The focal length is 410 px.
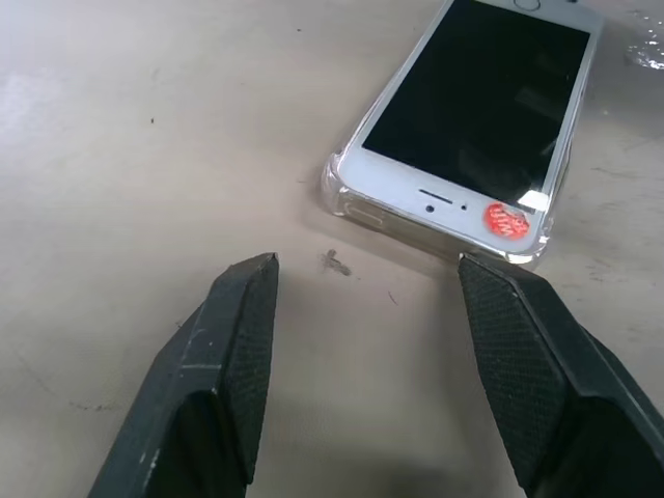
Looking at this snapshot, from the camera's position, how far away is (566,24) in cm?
14.8

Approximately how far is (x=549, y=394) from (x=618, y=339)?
1.70 inches

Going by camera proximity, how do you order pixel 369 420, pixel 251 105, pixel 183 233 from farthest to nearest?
pixel 251 105, pixel 183 233, pixel 369 420

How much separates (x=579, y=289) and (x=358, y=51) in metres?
0.108

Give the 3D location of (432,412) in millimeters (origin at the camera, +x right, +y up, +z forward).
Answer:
(20, -33, 83)

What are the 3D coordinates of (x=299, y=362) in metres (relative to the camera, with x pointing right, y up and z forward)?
(-0.007, -0.024, 0.087)

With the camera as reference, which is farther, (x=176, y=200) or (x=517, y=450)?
(x=176, y=200)

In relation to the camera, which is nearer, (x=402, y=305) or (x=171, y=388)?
(x=171, y=388)

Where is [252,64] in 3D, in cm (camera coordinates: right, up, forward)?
(-2.8, 6.5, 14.2)

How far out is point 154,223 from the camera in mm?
105

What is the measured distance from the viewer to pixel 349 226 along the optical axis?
10.8 cm

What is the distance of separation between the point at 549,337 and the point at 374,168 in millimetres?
63

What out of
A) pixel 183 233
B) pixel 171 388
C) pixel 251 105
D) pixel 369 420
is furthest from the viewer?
pixel 251 105

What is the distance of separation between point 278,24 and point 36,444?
0.496ft

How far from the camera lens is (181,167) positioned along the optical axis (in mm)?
116

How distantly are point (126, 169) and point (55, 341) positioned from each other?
0.050 metres

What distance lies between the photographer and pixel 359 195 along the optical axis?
0.349ft

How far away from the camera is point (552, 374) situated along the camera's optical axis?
2.46 inches

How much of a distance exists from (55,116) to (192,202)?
0.057 metres

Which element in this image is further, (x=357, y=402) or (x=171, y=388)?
(x=357, y=402)

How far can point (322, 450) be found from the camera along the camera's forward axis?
0.259 feet

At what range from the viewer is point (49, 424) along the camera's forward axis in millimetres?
78

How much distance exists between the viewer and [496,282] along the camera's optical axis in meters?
0.091
